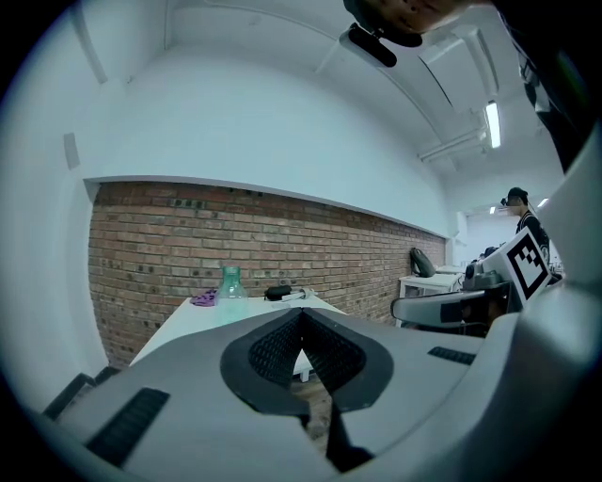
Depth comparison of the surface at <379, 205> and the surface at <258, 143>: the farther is the surface at <379, 205>.
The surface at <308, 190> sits 90cm from the camera.
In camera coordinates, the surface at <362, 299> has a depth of 124cm.
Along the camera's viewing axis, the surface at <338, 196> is 100cm out.
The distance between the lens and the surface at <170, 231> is 67cm.
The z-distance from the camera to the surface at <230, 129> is 71cm.
